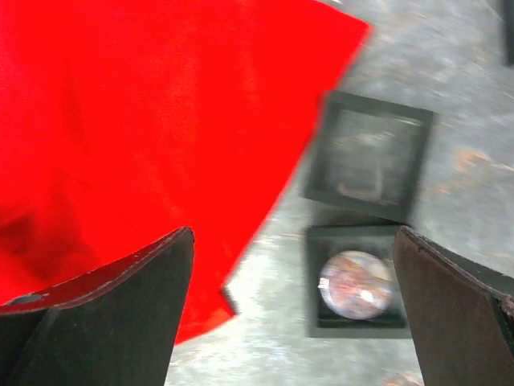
distance left right from fingers to the red cloth garment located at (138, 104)?
11.2 centimeters to the left, more or less.
Given the gripper's current pointing direction, how far ahead of the fingertips is the red cloth garment?
Still 12.5 centimeters.
